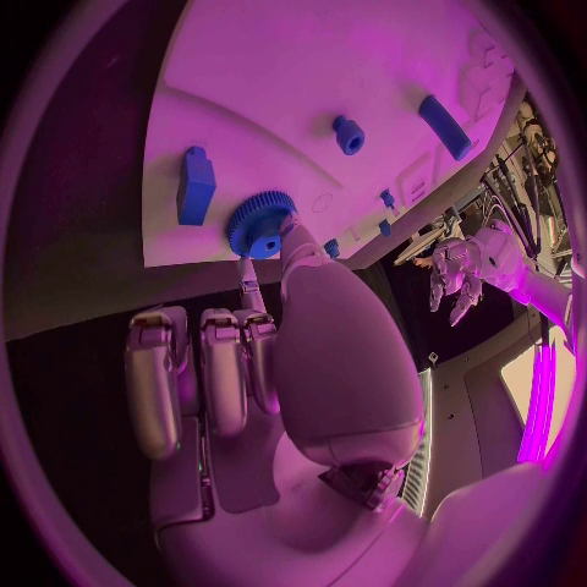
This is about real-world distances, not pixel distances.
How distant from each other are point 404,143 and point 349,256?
0.938ft

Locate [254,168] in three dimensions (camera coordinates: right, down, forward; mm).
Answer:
(-20, -61, 88)

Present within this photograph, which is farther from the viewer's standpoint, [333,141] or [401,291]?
[401,291]

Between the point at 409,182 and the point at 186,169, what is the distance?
0.231 m

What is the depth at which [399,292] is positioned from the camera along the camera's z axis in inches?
98.91

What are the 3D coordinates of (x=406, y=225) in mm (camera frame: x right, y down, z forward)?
(335, -155, 383)

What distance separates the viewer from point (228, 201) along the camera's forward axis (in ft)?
0.325

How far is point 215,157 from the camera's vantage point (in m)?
0.070

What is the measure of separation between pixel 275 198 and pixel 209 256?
0.251 feet

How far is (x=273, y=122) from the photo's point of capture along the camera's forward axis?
56mm

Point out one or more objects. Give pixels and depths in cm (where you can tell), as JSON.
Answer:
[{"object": "task board", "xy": [294, 98]}, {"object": "blue gear", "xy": [257, 225], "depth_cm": 11.4}]

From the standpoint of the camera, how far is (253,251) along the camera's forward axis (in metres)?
0.126

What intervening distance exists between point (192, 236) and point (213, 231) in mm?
17

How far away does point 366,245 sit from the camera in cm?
37.7

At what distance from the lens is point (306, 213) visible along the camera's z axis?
0.497ft

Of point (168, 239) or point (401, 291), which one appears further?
point (401, 291)

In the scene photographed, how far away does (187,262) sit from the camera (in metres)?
0.131

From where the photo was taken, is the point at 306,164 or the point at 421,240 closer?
the point at 306,164
